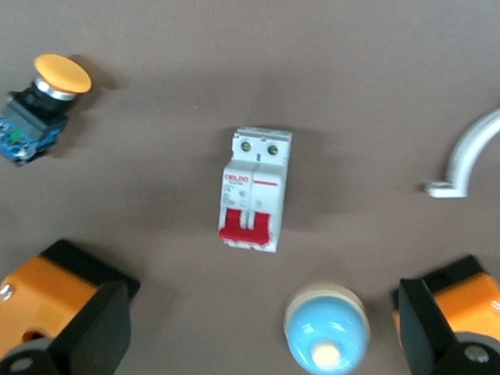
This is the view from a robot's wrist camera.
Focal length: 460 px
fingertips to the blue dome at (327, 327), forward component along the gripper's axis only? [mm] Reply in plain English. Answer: The blue dome at (327, 327) is 150 mm ahead.
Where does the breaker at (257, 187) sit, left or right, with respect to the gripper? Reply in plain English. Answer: That's left.
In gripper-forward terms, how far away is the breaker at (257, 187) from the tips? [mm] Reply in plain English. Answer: Looks like 120 mm.
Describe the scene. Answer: Several electrical parts and other items lie spread out on a plain brownish-grey surface. A white breaker with a red switch is near the middle, with a yellow-orange push button at upper left, a blue dome below and a curved light grey piece at the right edge. Orange and black gripper fingers show in the two lower corners.
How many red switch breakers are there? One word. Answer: One
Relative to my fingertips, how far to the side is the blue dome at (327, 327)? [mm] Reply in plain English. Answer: Just about 36 mm to the right.
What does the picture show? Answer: A robot gripper is above a brownish-grey surface holding a circuit breaker, a push button, a blue dome and a curved grey part.
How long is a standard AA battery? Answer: A standard AA battery is about 5 centimetres long.
